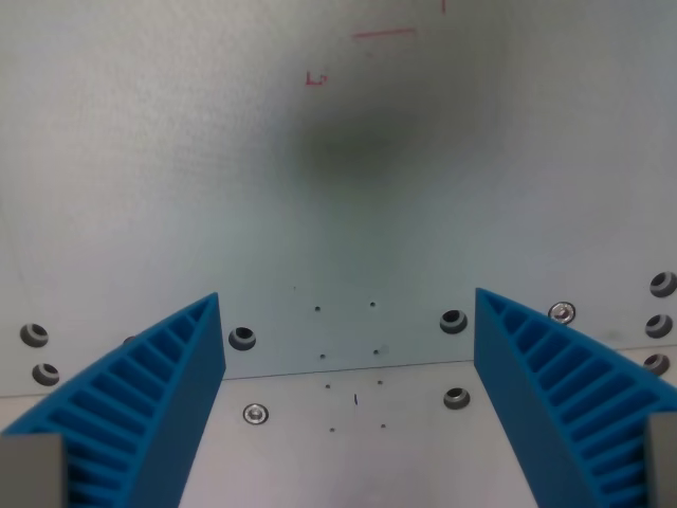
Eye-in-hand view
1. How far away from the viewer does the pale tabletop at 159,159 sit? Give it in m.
0.312 m
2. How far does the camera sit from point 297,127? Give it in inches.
12.1 in
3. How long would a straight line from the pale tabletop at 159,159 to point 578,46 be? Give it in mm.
202 mm
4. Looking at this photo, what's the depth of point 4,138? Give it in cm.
30.6 cm
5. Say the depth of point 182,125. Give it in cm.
30.5 cm
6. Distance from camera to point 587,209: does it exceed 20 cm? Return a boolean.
true
